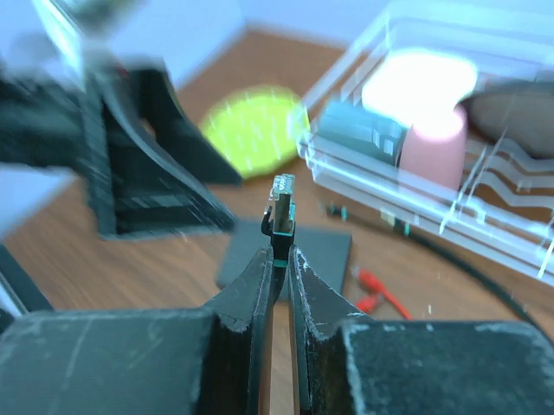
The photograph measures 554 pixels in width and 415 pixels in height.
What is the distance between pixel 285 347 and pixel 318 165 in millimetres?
260

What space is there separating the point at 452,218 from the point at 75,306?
1.731 feet

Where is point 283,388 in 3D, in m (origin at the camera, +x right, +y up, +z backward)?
(0.000, -0.192, -0.370)

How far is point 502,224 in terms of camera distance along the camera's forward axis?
0.413m

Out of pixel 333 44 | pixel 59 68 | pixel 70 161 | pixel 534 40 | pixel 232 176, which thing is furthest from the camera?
pixel 333 44

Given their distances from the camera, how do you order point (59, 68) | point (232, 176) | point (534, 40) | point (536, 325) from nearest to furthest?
1. point (232, 176)
2. point (536, 325)
3. point (534, 40)
4. point (59, 68)

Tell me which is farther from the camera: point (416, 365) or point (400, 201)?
point (400, 201)

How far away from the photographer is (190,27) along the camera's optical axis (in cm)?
74.2

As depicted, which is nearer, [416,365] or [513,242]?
[416,365]

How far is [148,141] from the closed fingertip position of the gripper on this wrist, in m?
0.107

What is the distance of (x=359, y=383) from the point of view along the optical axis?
3.0cm

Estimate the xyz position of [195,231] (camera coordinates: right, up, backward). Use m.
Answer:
(-0.059, -0.012, -0.227)

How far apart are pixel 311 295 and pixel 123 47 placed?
73.0 centimetres

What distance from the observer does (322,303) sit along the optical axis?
8.4 cm

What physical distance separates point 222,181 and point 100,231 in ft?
0.400

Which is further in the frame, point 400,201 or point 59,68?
point 59,68

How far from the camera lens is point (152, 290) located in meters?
0.471

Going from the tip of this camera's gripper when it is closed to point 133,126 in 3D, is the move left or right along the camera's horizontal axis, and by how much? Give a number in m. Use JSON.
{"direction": "left", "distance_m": 0.081}

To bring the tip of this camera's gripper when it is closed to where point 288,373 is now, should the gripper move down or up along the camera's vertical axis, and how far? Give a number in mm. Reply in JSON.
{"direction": "down", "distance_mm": 161}

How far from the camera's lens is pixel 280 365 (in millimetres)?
383

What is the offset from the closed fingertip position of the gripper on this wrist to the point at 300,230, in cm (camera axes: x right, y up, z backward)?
(2.3, -0.5, -29.5)

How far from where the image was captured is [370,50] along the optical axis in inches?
25.96

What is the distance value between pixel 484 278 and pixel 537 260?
0.063 meters

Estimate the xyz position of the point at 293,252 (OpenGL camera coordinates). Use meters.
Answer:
(0.004, -0.015, -0.134)

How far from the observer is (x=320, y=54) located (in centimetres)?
68.8

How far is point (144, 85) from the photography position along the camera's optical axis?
0.262 metres

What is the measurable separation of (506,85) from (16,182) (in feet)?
2.443
